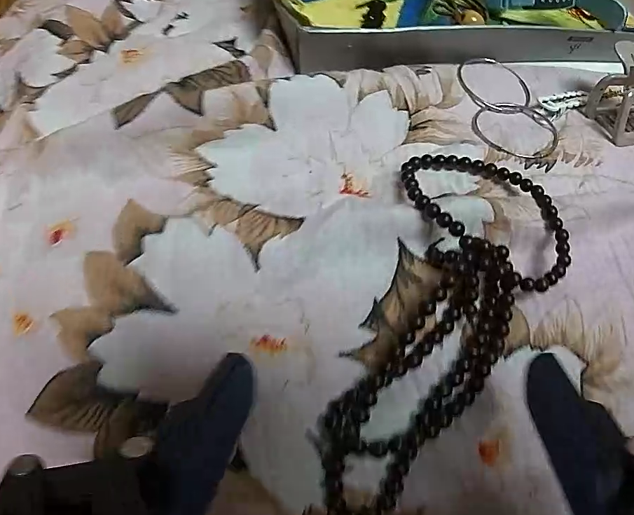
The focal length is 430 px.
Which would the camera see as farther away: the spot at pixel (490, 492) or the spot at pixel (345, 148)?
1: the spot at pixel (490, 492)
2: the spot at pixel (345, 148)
2
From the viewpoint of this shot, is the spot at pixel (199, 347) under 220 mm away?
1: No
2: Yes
2
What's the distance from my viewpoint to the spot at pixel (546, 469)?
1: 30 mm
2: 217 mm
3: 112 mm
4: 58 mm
3
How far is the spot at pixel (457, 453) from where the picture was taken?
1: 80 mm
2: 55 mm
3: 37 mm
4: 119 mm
4
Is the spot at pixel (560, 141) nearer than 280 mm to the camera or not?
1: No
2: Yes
2
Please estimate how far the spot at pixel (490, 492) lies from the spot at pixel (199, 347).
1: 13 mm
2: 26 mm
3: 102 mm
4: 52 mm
3
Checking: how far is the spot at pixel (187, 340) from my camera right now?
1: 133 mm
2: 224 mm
1
